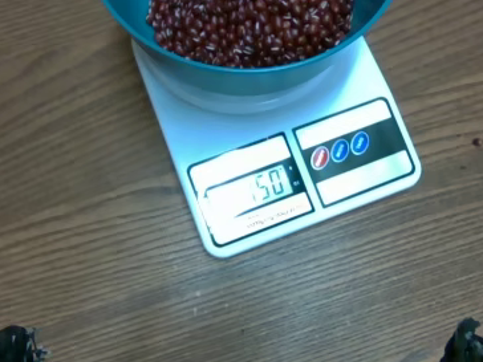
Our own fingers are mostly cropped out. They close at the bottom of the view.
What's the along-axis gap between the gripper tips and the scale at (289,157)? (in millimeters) About 193 millimeters.
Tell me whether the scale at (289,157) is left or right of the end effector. Right.
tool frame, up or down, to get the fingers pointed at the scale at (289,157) Down.
